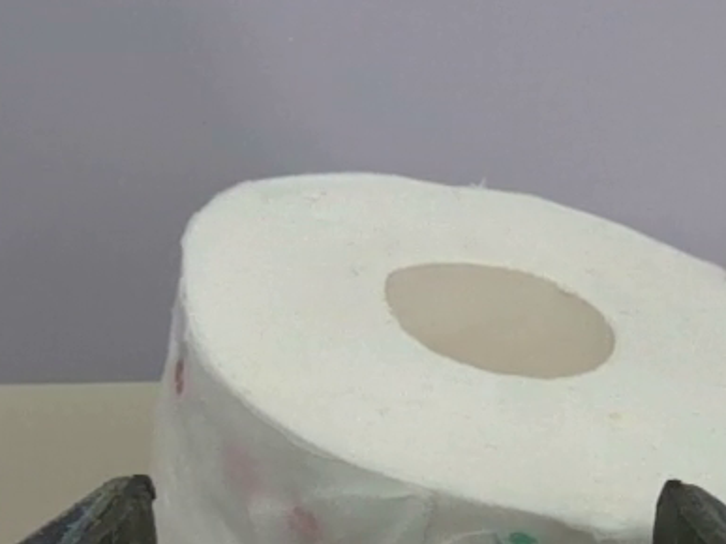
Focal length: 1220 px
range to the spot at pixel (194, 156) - 44.8 centimeters.
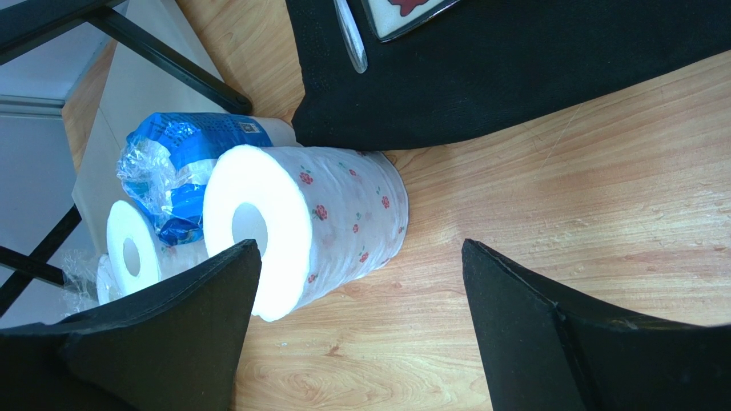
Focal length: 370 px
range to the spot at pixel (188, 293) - 9.0 centimeters.
